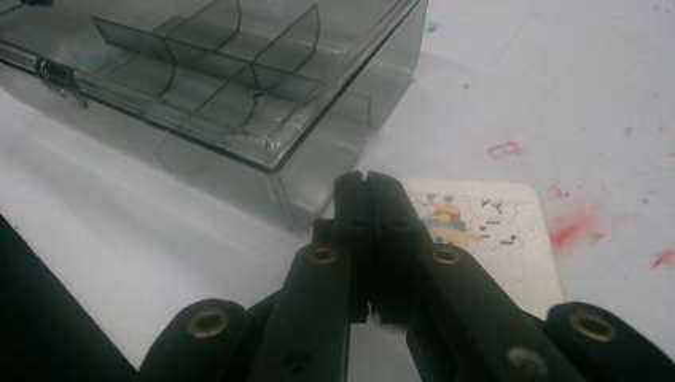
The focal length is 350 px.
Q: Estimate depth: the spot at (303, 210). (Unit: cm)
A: Close to 13.1 centimetres.
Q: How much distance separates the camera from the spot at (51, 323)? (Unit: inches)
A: It's about 4.7 inches away.
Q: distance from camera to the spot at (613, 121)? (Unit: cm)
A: 15.8 centimetres, roughly.
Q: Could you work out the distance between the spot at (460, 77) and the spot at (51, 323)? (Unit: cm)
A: About 20.7 centimetres apart.
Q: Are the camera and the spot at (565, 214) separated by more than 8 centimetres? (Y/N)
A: Y
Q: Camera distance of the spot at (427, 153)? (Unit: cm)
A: Approximately 15.3 centimetres.
